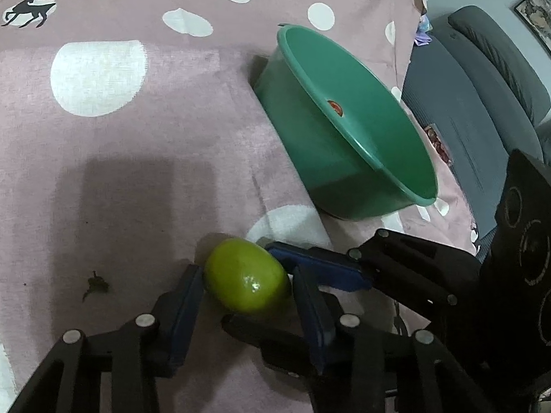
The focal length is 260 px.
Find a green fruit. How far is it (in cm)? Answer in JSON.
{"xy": [247, 275], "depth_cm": 10.8}
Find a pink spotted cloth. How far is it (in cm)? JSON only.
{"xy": [42, 169], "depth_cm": 10.3}
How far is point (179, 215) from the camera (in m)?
0.13
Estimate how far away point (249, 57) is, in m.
0.20
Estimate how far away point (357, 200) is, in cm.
17.3
